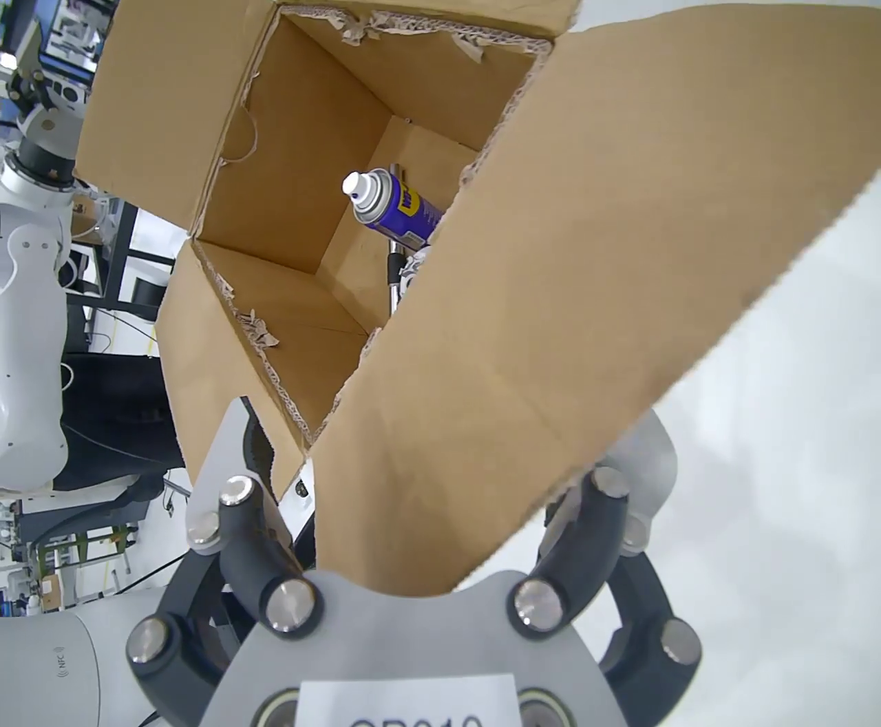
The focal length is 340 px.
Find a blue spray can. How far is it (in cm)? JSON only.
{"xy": [396, 201], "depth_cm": 26.0}
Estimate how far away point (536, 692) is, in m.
0.053
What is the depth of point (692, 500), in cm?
21.8
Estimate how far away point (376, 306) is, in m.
0.397
